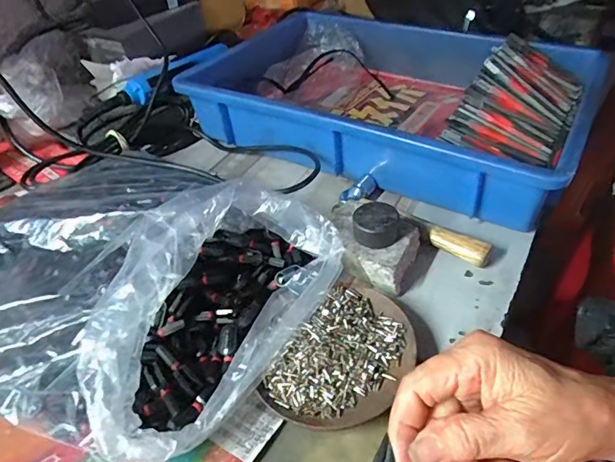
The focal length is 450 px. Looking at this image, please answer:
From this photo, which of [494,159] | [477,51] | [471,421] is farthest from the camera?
[477,51]

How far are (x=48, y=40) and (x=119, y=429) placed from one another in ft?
1.815

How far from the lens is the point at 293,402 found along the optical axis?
293 millimetres

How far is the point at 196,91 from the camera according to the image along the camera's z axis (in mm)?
520

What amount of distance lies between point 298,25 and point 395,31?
15.3 cm

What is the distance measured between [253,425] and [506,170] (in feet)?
0.888

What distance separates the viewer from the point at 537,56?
0.527m

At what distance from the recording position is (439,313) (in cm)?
35.1

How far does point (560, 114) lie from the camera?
1.506 feet

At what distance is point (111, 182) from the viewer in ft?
1.415

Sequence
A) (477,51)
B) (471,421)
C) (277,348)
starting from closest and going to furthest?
(471,421), (277,348), (477,51)

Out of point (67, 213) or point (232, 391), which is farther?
point (67, 213)

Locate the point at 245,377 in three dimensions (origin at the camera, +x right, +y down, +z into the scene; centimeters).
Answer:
(-3.9, 9.5, 29.7)

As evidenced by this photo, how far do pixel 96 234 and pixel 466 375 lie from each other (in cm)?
29.6

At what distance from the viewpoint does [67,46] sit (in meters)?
0.630

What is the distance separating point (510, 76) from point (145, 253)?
15.76 inches

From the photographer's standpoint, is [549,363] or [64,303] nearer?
[549,363]

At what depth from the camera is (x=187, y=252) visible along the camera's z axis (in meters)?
0.352

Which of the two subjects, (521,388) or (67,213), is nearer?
(521,388)

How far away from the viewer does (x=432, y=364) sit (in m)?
0.236

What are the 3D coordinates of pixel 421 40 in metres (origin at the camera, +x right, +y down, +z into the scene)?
(0.163, -0.272, 0.637)

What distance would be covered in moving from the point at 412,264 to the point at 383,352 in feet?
0.308

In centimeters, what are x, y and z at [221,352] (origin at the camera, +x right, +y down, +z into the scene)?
(-5.9, 8.3, 31.9)
